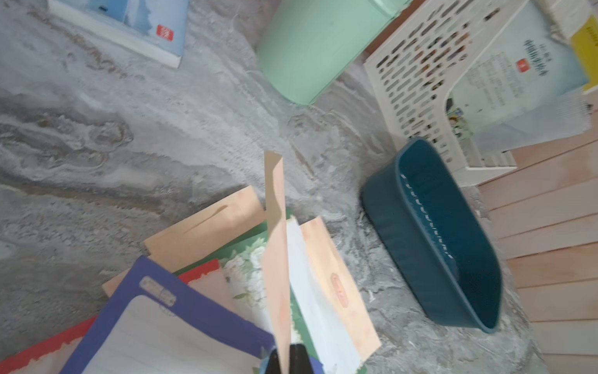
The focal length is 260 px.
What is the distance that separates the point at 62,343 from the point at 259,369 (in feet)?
0.39

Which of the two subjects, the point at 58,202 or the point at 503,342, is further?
the point at 503,342

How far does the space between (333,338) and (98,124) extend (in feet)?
0.83

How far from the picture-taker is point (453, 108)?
0.44m

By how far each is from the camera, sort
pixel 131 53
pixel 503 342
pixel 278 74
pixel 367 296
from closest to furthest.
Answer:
pixel 131 53
pixel 367 296
pixel 278 74
pixel 503 342

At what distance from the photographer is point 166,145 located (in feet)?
0.74

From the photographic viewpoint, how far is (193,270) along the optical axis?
0.17 meters

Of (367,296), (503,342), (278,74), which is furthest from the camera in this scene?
(503,342)

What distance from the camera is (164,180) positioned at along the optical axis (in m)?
0.21

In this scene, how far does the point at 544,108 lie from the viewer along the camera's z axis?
440 mm

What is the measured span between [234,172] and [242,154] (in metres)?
0.02

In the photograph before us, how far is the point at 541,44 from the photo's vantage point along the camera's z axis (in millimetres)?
385

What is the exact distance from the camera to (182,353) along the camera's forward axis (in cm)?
15.3

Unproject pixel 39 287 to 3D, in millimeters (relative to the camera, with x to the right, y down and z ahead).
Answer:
(-153, 55, 144)

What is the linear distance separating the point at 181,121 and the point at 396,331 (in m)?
0.32

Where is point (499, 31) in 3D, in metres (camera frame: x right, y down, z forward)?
(0.261, -0.188, 0.369)

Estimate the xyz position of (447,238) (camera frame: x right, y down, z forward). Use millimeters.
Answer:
(243, 81, 435)

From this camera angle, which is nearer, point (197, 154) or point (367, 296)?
point (197, 154)

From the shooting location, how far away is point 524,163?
0.64m

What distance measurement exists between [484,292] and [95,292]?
1.518 ft

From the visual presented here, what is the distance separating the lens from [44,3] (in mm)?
210

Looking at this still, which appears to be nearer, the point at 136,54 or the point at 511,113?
the point at 136,54

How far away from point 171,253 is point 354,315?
6.93 inches
